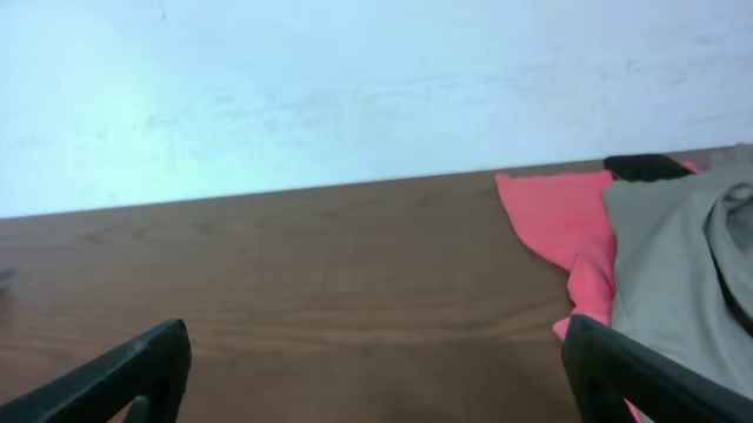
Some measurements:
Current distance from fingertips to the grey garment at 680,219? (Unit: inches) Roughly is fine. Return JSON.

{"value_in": 13}

